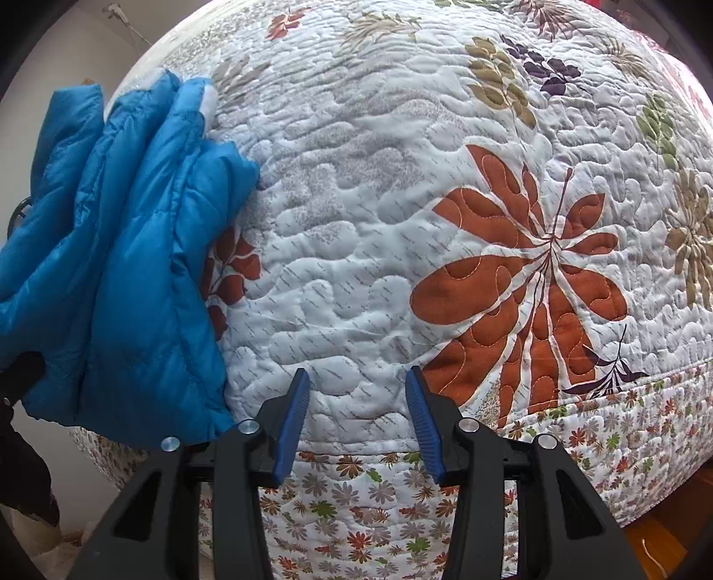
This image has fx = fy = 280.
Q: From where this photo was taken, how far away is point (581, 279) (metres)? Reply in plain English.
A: Relative to the camera, point (581, 279) sits at a depth of 0.130 metres.
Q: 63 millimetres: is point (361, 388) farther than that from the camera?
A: yes
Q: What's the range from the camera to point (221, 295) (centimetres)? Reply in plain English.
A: Along the camera's viewing axis, point (221, 295) is 14.4 centimetres out.
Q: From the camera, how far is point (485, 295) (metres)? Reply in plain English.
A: The z-distance from the camera to point (485, 295) is 0.120 metres.
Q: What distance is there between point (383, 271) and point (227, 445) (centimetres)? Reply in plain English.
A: Point (383, 271) and point (227, 445) sit about 9.1 centimetres from each other.
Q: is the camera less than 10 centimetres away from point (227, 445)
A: yes
